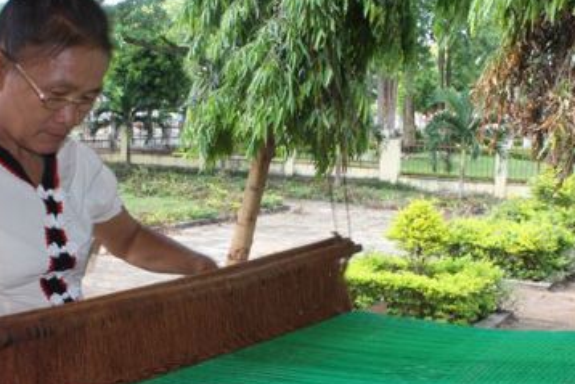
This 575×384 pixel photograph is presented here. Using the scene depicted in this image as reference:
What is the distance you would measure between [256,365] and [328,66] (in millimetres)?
3259

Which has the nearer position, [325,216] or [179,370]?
[179,370]

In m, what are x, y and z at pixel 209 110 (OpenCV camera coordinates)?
(-0.45, -0.47, 4.74)

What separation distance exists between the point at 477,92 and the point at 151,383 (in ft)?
13.1

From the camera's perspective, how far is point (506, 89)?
15.5 feet

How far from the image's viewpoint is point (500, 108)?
4794 mm

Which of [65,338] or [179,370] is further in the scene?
[179,370]

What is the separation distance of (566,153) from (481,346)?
3.33 metres

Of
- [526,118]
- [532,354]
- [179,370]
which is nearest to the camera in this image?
[179,370]

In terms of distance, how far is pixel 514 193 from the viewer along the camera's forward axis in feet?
52.5

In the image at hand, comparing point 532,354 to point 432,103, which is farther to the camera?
point 432,103

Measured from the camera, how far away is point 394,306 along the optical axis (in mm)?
6947

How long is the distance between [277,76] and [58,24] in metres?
3.18

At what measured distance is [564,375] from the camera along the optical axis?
1.32 m

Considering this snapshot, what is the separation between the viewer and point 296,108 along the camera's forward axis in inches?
174

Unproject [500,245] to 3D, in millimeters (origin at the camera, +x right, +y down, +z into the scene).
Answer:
(2369, 597, 9230)

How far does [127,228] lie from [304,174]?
17.5 metres

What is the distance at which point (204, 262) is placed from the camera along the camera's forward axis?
1612 mm

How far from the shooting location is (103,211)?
1.51m

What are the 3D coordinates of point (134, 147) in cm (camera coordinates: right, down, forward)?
(-369, -108, 1945)

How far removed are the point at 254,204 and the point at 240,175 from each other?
14.1 m

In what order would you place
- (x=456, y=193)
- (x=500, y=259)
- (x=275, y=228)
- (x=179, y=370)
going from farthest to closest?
(x=456, y=193) → (x=275, y=228) → (x=500, y=259) → (x=179, y=370)

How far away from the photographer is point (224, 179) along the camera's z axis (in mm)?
18226
